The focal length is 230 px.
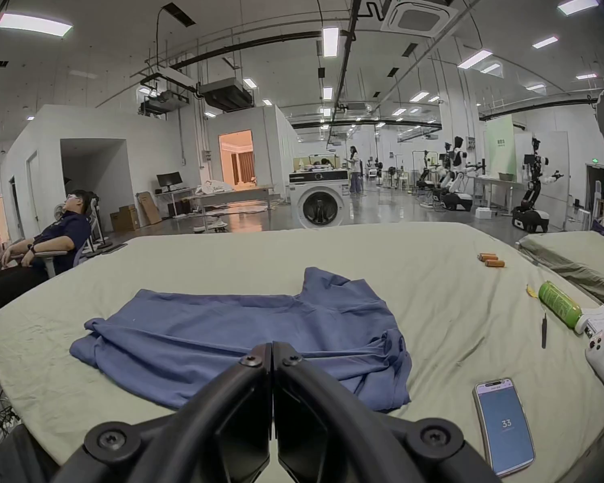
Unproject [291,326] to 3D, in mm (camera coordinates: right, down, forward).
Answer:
(-18, 162, 418)

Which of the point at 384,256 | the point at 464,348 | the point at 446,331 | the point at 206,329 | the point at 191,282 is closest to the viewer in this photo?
the point at 464,348

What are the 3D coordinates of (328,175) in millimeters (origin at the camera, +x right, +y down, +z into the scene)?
(267, -639, 2165)

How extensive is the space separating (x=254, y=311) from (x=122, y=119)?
6.42 m

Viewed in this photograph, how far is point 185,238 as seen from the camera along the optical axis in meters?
1.12

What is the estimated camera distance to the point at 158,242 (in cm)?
107.8

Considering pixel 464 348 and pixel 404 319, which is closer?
pixel 464 348

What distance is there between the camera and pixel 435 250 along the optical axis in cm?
74.4

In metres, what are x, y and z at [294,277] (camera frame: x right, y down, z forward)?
(-0.019, 0.100, 0.634)

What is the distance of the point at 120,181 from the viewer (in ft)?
14.64

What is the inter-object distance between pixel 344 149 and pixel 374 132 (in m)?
1.26

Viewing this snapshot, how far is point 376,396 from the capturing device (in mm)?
244

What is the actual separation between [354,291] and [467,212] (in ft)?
16.15

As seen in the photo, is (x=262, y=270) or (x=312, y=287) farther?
(x=262, y=270)

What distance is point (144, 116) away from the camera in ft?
15.49

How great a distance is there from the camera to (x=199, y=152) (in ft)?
20.39

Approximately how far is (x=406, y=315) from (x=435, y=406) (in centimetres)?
21.6

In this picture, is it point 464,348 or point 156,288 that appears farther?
point 156,288

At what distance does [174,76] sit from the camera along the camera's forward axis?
11.931ft

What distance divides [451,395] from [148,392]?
450 millimetres

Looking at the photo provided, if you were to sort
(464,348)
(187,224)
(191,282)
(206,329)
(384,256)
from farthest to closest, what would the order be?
1. (187,224)
2. (384,256)
3. (191,282)
4. (206,329)
5. (464,348)

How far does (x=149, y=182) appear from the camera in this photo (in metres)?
5.11

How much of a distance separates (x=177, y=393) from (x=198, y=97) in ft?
24.42
